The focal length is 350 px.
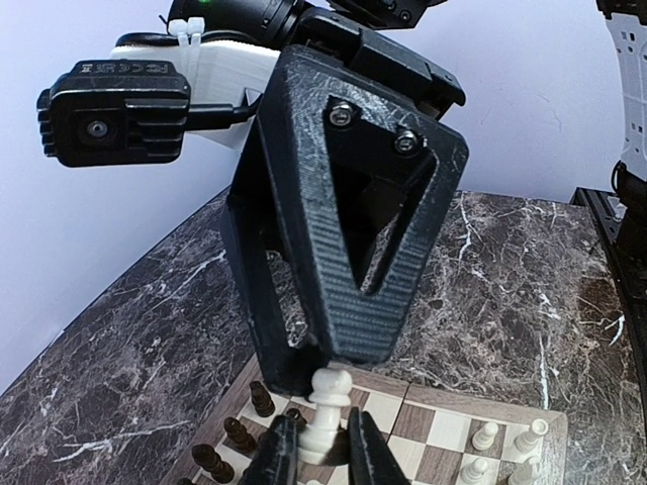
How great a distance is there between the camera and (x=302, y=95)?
0.082 metres

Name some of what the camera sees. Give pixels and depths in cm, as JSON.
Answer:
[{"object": "checkered wooden board", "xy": [445, 434], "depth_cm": 22.3}]

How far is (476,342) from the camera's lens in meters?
0.318

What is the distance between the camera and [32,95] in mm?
342

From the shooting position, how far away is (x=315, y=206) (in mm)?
76

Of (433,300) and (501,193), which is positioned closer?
(433,300)

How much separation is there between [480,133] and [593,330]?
0.414 meters

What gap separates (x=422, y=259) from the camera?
84 millimetres

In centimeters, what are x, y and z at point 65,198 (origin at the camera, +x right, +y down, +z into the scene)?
(-37.4, -6.8, 42.4)

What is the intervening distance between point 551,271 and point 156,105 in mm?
459

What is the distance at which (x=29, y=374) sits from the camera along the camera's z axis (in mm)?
340

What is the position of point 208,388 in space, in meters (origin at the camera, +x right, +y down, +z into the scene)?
(-0.107, 0.146, 0.318)

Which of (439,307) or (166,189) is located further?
(166,189)

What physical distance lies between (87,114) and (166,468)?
0.294m

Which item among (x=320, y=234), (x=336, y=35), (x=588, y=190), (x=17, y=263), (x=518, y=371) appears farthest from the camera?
(x=588, y=190)

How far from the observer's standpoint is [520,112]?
0.516 metres

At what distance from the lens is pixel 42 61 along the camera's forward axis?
34.0 centimetres

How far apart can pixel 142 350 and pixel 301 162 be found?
1.261ft
